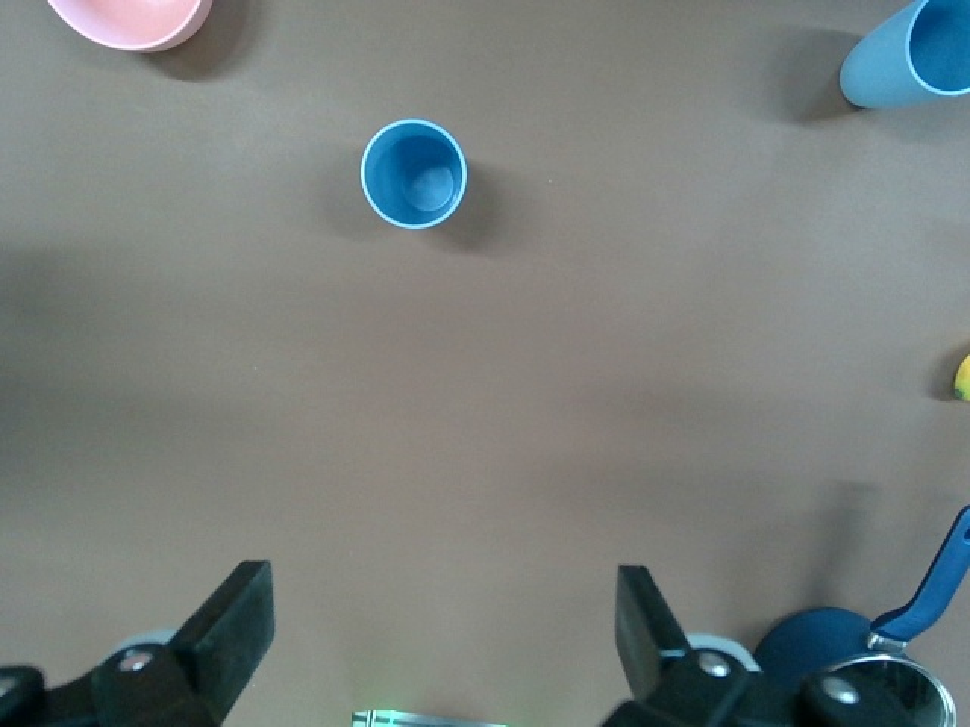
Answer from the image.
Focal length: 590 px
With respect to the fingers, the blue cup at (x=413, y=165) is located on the left.
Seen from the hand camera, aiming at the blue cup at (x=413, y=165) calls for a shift up.
